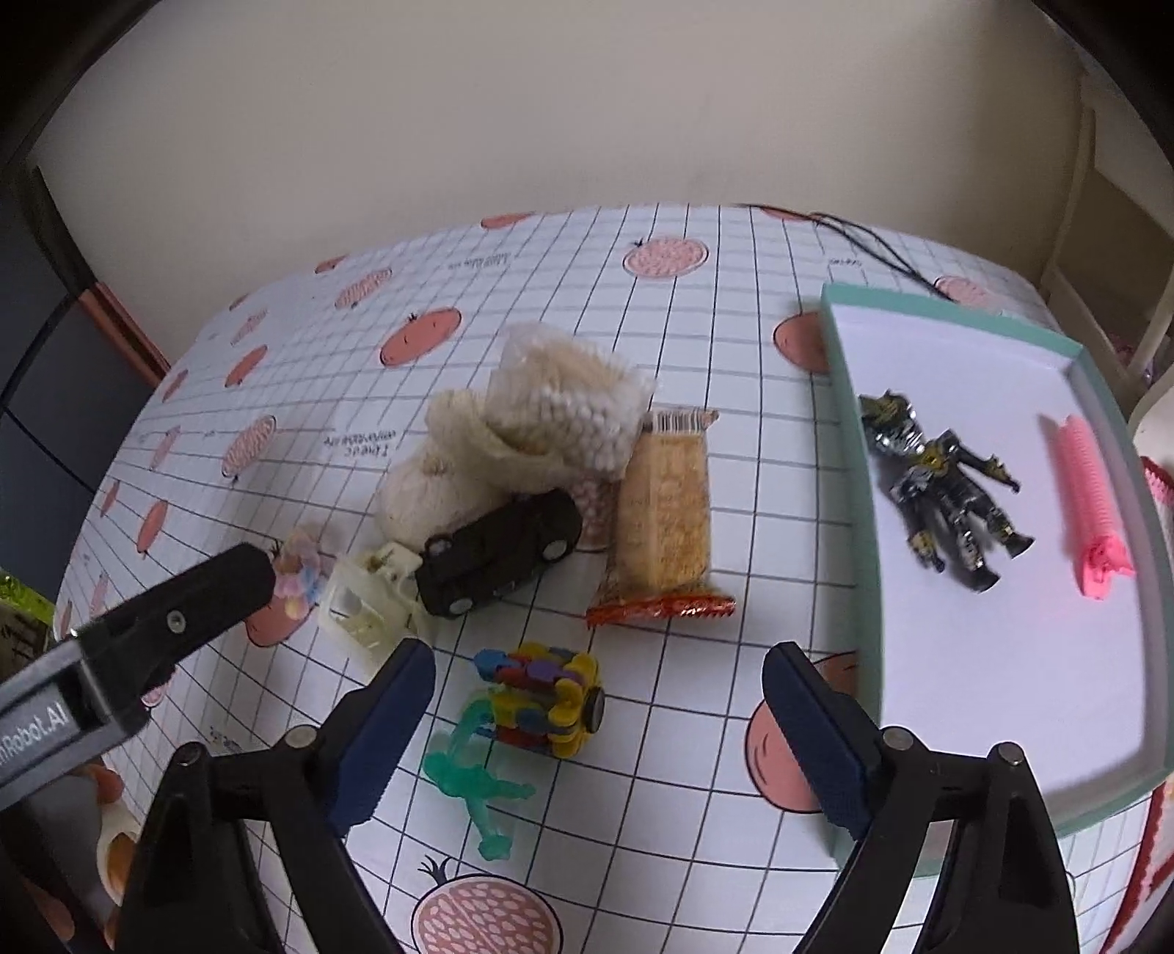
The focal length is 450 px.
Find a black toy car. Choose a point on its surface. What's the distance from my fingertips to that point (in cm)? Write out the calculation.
Where the fingertips would meet: pixel (599, 641), depth ~ 12.9 cm
Black toy car: pixel (475, 564), depth ~ 17.4 cm
Ahead = object depth - fingertip depth = 17.4 - 12.9 = 4.5 cm
Right of the fingertips ~ -4.9 cm
Down from the fingertips ~ -1.8 cm
Total distance = sqrt(ahead**2 + right**2 + down**2) = sqrt(4.5**2 + (-4.9)**2 + (-1.8)**2) = 6.9 cm
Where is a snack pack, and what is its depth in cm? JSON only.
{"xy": [658, 558], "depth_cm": 16.4}
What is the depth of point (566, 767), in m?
0.153
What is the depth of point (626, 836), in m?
0.136
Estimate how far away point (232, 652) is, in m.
0.205
